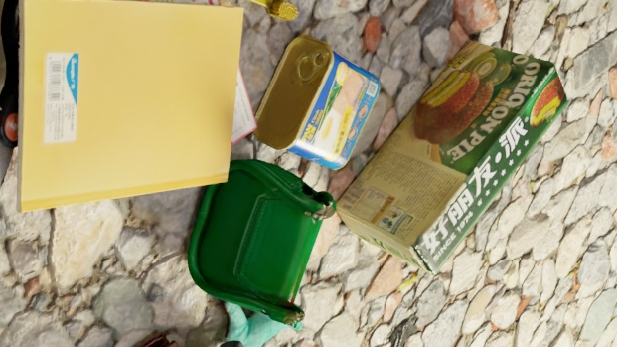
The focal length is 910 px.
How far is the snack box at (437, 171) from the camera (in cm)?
92.6
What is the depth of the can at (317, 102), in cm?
82.4
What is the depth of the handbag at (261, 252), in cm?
79.9
